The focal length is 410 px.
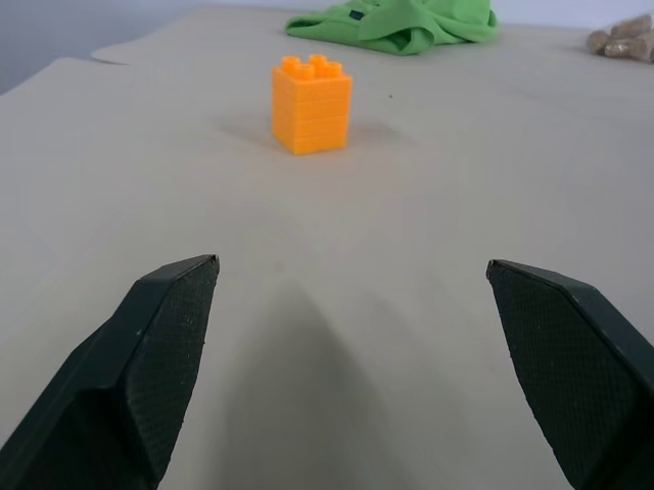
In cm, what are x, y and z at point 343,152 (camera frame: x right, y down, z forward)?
(1.0, -5.4, 23.0)

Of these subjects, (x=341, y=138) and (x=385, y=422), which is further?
(x=341, y=138)

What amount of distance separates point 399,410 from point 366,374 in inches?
0.55

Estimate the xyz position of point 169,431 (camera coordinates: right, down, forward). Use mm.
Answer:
(-28, 33, 70)

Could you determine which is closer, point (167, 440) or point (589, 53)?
point (167, 440)

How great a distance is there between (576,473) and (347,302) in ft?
0.266

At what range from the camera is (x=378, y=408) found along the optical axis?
0.352ft

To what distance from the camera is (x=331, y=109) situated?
219 millimetres

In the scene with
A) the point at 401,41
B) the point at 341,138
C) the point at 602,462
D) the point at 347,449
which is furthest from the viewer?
the point at 401,41

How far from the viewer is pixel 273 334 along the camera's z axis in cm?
12.5

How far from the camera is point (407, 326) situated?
130 millimetres

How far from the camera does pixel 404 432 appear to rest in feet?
0.334

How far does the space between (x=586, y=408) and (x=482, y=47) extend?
53.0 cm

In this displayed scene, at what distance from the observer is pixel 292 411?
0.106 metres

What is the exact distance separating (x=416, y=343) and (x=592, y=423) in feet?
0.205

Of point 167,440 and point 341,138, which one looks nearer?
point 167,440

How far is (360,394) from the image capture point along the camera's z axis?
0.111 meters

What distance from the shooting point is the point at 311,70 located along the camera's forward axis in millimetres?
207

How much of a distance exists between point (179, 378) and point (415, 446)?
0.197 feet

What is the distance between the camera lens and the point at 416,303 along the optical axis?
0.452ft

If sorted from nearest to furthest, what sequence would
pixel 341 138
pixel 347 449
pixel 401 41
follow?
pixel 347 449
pixel 341 138
pixel 401 41

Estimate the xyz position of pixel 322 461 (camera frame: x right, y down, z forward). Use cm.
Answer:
(-0.1, 5.2, 9.6)
